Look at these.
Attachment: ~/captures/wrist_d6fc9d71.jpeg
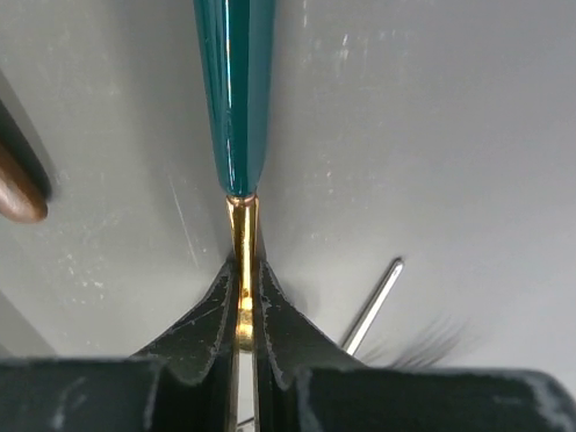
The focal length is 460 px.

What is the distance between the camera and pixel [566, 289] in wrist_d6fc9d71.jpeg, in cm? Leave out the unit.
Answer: 18.5
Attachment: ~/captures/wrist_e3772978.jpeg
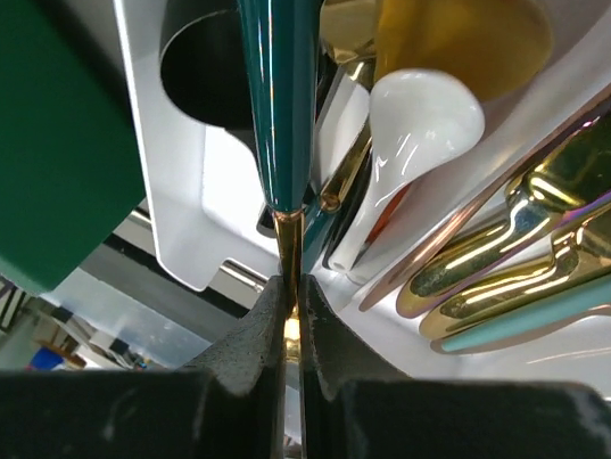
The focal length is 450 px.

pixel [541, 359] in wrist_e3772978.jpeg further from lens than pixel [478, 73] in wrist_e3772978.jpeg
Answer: Yes.
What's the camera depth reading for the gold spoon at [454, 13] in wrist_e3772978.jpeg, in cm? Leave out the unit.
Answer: 6.9
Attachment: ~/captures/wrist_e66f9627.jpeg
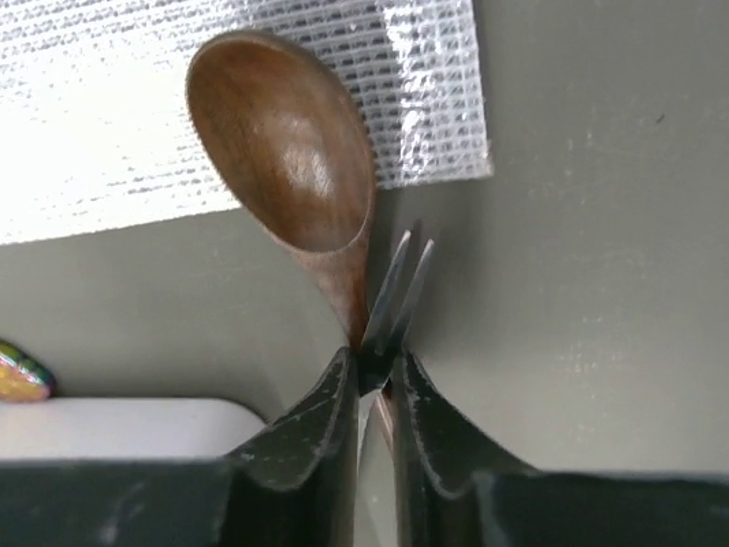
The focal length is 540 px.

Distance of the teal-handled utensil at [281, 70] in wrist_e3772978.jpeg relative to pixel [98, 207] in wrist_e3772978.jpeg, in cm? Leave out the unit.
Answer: 11.7
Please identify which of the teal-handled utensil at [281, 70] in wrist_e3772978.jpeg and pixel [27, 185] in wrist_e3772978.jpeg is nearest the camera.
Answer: teal-handled utensil at [281, 70] in wrist_e3772978.jpeg
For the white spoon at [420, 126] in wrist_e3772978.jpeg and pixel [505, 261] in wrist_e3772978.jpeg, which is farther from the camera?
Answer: pixel [505, 261] in wrist_e3772978.jpeg
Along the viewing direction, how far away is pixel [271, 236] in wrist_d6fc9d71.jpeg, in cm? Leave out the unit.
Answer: 13.9
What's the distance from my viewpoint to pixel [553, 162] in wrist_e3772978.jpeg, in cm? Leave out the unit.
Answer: 10.6
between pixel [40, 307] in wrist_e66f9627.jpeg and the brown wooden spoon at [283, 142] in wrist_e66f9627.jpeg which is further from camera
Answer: pixel [40, 307] in wrist_e66f9627.jpeg
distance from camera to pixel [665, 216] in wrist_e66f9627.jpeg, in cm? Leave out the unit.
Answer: 11.2
